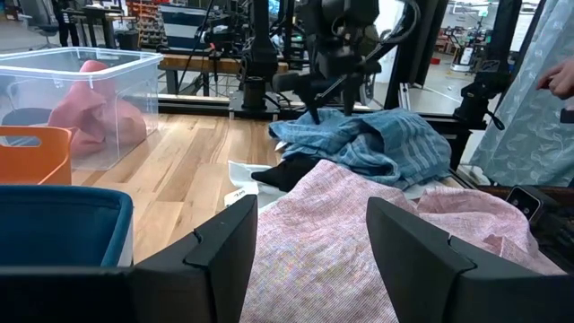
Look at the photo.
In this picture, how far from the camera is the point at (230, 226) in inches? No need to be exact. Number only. 3
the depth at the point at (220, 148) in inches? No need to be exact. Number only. 19
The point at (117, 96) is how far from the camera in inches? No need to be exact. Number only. 18
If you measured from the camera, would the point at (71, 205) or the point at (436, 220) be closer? point at (71, 205)
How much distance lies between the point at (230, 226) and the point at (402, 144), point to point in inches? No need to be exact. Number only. 17
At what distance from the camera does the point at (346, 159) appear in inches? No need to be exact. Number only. 17
